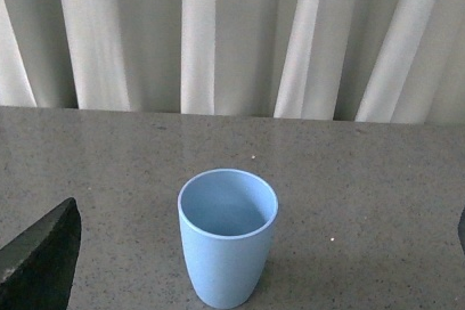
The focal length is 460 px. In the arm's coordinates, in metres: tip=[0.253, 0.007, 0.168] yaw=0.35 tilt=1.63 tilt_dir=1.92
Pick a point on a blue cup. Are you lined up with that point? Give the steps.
Blue cup: at (226, 238)
Where the gripper would land, going straight down: below the image
Error right in the image ≈ -0.002 m
Error up in the image ≈ 0.166 m
Image right, in the arm's axes = (cos(yaw), sin(yaw)) = (cos(0.35), sin(0.35)) = (0.939, 0.343)
Image up, in the arm's axes = (-sin(yaw), cos(yaw)) = (-0.343, 0.939)
Move = error right × image right + error up × image up = -0.002 × (0.939, 0.343) + 0.166 × (-0.343, 0.939) = (-0.059, 0.155) m
Goal = tip + move = (0.253, 0.007) + (-0.059, 0.155) = (0.194, 0.162) m
Distance to move = √((-0.059)² + 0.155²) = 0.166 m
Lined up (within 0.02 m)? 0.166 ≥ 0.02, so no
